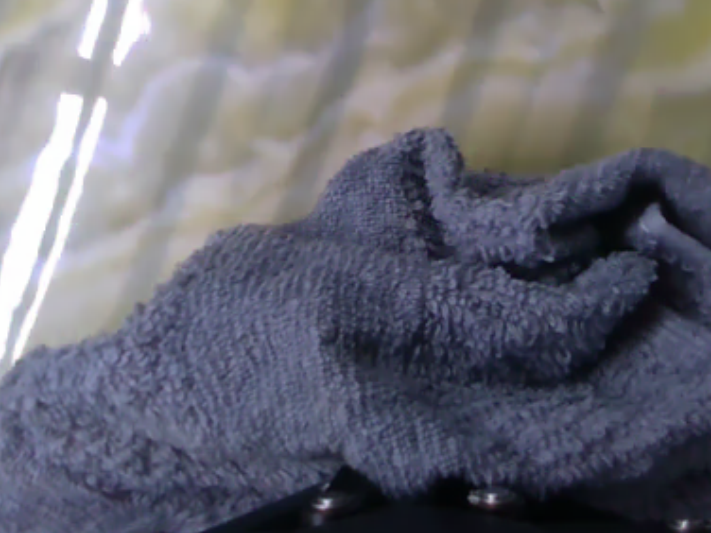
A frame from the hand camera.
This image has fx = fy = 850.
Seen from the camera, the spot at x=97, y=140 lies at a depth of 11.4 in.
Comparing the spot at x=486, y=335 and the spot at x=42, y=233, the smaller distance from the camera belongs to the spot at x=486, y=335.
From the viewpoint of this photo, the spot at x=632, y=205 is 7.8 in away.
The distance from the spot at x=97, y=140 to the spot at x=551, y=82 is 5.9 in.
distance from the spot at x=486, y=335 to the spot at x=42, y=233 is roughly 7.1 in
The depth of the spot at x=290, y=10 is 10.8 in.
